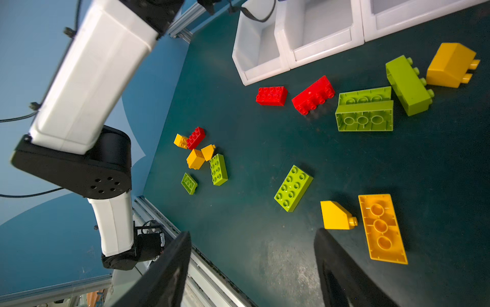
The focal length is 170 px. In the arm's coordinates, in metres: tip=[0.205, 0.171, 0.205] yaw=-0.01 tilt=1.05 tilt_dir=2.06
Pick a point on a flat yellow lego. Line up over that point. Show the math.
Flat yellow lego: pixel (382, 228)
Going straight down, the gripper lands at: (341, 235)
Gap right in the image ≈ 0.048 m
Gap up in the image ≈ 0.008 m
Image right, in the arm's axes = (cos(yaw), sin(yaw)) = (cos(-0.01), sin(-0.01)) = (1.000, -0.010)
Image up, in the arm's axes = (-sin(yaw), cos(yaw)) = (0.010, 1.000)
Move = gap right · image right + gap up · image up = 0.048 · (1.000, -0.010) + 0.008 · (0.010, 1.000) = (0.048, 0.008) m
Goal = tip + move = (0.205, 0.171) + (0.048, 0.008) = (0.253, 0.179) m
Length of the move = √(0.048² + 0.008²) = 0.049 m
Already lined up (within 0.02 m)? 0.049 ≥ 0.02, so no
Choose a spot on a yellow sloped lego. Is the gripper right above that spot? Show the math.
Yellow sloped lego: pixel (335, 215)
Going straight down, the gripper lands at: (341, 235)
Gap right in the image ≈ 0.005 m, after correcting for the viewing angle (in raw pixels, the point is left of the landing spot)
Gap up in the image ≈ 0.022 m
Image right, in the arm's axes = (cos(yaw), sin(yaw)) = (cos(-0.01), sin(-0.01)) = (1.000, -0.010)
Image up, in the arm's axes = (-sin(yaw), cos(yaw)) = (0.010, 1.000)
Move = gap right · image right + gap up · image up = 0.005 · (1.000, -0.010) + 0.022 · (0.010, 1.000) = (0.005, 0.022) m
Goal = tip + move = (0.205, 0.171) + (0.005, 0.022) = (0.210, 0.193) m
Length of the move = √(0.005² + 0.022²) = 0.023 m
Lined up (within 0.02 m)? 0.023 ≥ 0.02, so no
